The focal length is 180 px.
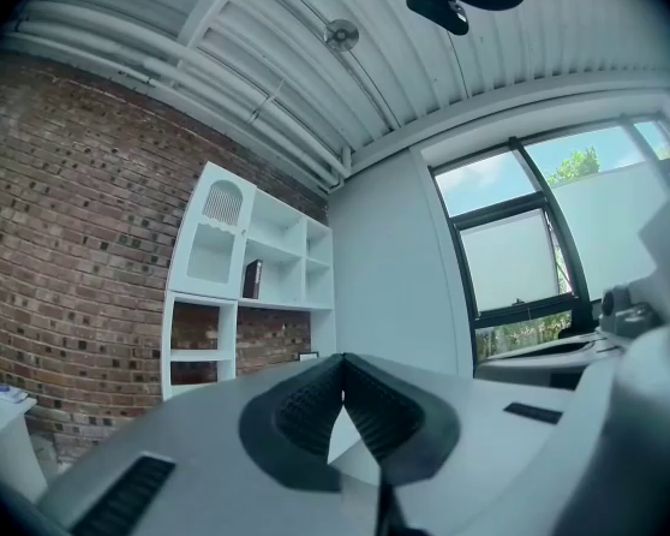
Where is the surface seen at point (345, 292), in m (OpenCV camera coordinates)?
(0.090, 0.218, 1.585)

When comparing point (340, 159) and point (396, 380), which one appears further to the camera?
point (340, 159)

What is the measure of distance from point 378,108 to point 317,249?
4.675ft

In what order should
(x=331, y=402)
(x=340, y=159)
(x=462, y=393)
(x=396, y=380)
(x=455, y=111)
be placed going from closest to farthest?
1. (x=462, y=393)
2. (x=396, y=380)
3. (x=331, y=402)
4. (x=455, y=111)
5. (x=340, y=159)

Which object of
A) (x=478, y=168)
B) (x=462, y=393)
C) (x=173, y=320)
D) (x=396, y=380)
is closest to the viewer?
(x=462, y=393)

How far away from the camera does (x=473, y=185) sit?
134.0 cm

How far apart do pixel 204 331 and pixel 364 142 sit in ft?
7.03

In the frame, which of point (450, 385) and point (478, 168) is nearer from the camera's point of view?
point (450, 385)

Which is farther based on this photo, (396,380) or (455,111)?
(455,111)

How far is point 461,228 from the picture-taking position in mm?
1384

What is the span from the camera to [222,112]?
0.95 metres

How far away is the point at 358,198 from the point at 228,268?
1.41m

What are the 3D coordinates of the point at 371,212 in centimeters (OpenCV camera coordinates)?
(33.7, -51.7, 160.9)

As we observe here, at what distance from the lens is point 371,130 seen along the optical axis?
1525 mm

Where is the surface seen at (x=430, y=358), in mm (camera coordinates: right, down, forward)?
(631, 608, 1051)

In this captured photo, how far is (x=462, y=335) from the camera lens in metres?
0.97

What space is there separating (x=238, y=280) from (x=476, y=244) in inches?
69.98

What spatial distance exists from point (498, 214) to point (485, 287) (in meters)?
0.63

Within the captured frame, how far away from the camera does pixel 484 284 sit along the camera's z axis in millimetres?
1250

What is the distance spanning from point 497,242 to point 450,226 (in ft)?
1.44

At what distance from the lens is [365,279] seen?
1494 millimetres

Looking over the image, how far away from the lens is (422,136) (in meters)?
1.36

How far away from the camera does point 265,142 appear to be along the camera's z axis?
1.26 metres
